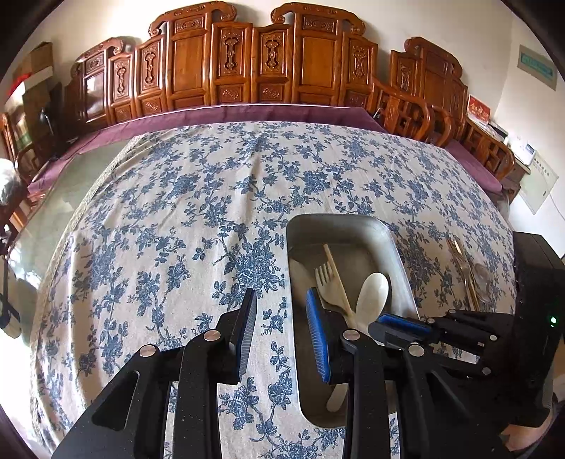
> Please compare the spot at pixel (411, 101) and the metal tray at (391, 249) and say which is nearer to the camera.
metal tray at (391, 249)
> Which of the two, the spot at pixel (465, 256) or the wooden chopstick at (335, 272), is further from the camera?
spot at pixel (465, 256)
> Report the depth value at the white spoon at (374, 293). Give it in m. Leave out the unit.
0.217
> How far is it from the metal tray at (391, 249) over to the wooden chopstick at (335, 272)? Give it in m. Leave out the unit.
0.069
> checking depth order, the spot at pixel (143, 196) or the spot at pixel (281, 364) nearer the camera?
spot at pixel (281, 364)
